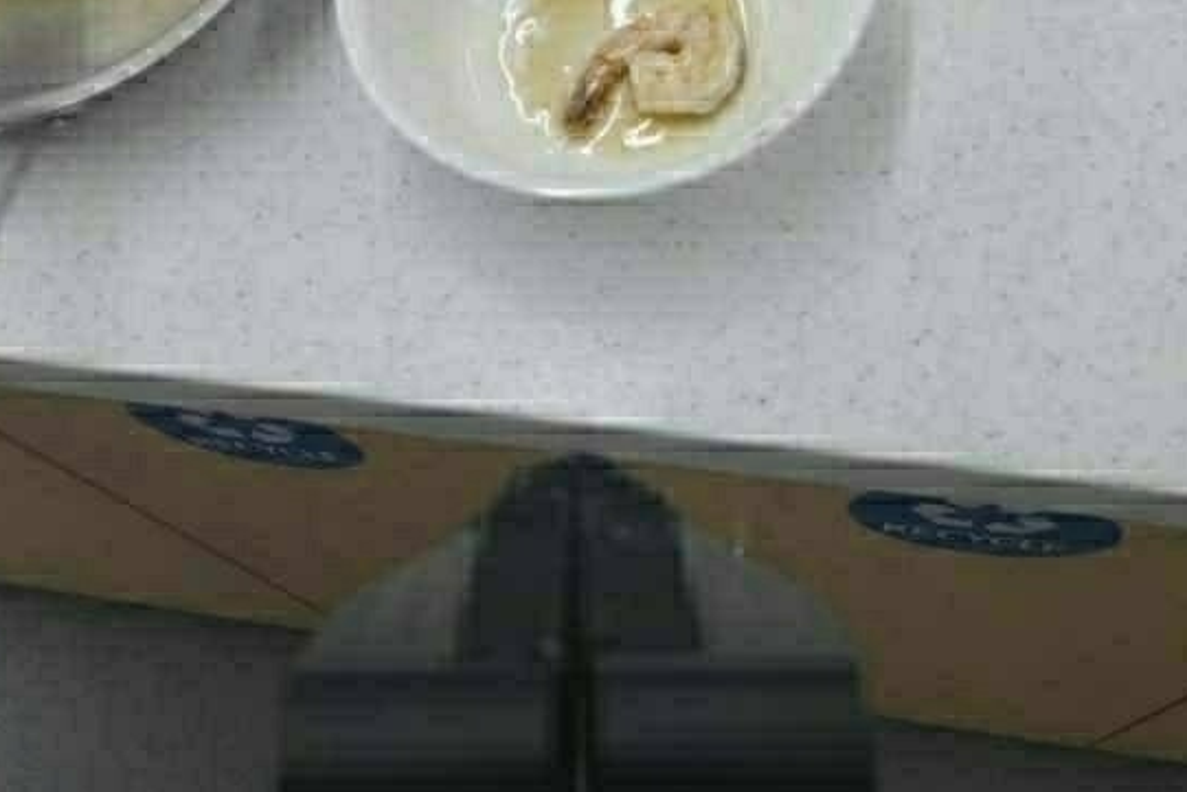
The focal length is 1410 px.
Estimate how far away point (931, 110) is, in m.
0.402
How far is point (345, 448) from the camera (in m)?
0.543
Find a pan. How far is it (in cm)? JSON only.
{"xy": [1, 25], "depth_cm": 44.2}
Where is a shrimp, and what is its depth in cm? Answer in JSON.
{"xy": [679, 55], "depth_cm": 40.9}
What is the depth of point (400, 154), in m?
0.423
